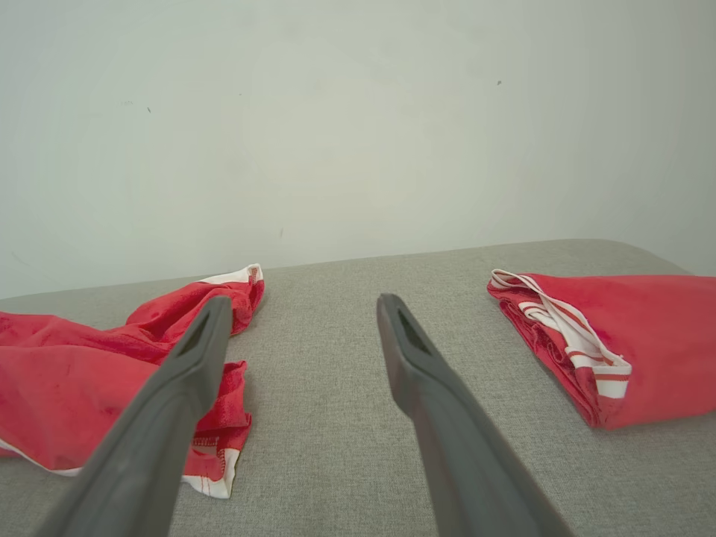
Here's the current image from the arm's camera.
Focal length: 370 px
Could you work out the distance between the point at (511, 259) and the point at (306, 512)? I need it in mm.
383 millimetres
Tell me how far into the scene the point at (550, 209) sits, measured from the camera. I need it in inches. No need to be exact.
27 inches
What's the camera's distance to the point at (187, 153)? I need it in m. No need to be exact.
0.63 metres
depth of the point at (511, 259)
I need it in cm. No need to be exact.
47 centimetres
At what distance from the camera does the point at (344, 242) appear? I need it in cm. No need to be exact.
70 centimetres
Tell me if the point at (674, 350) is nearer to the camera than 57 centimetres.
Yes
